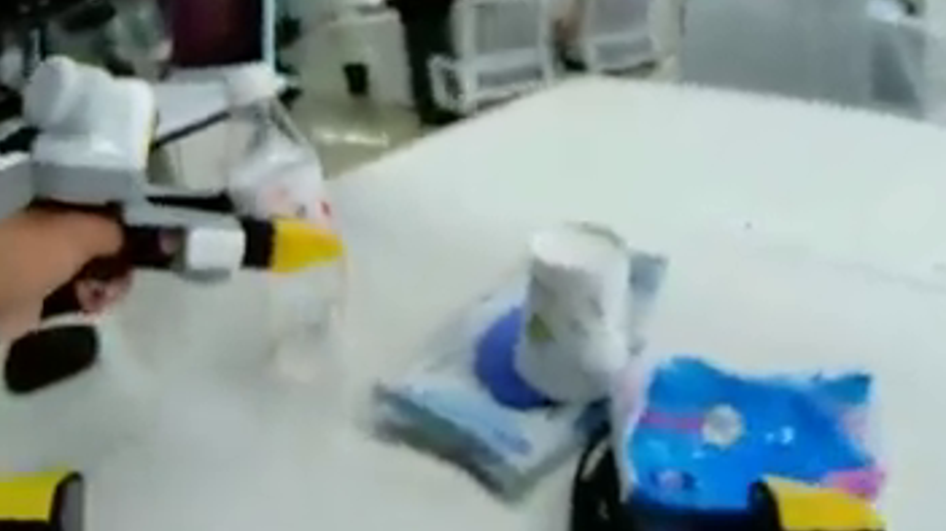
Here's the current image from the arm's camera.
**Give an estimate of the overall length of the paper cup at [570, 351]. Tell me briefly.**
close to 9.7 cm

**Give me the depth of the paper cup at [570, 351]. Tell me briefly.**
29.1 cm or so.

